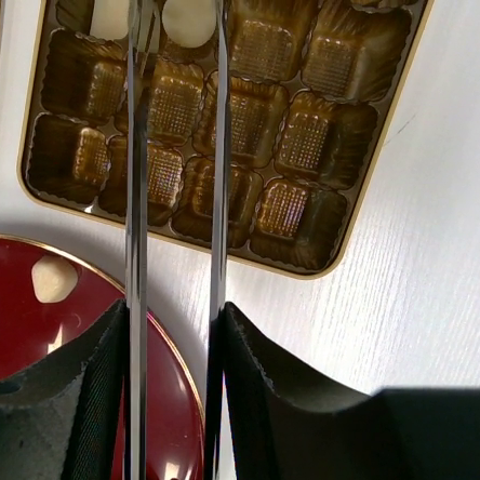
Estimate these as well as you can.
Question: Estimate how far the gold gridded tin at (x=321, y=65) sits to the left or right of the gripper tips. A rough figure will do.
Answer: Right: 8cm

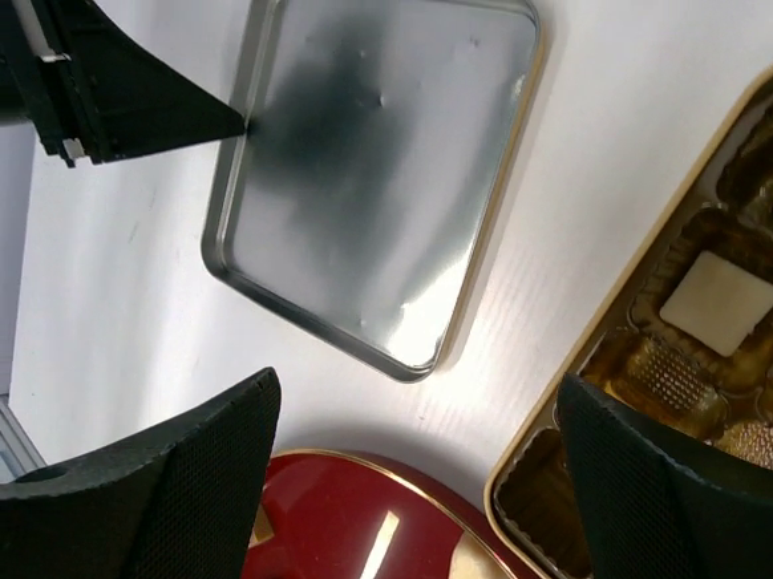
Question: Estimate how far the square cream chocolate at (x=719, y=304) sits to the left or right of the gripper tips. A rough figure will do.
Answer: Right: 10cm

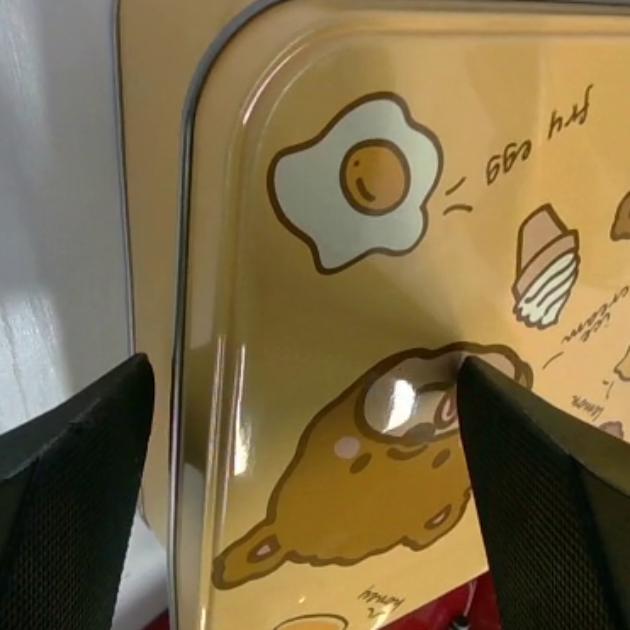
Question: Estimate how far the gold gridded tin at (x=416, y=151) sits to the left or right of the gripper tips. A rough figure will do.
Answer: Right: 2cm

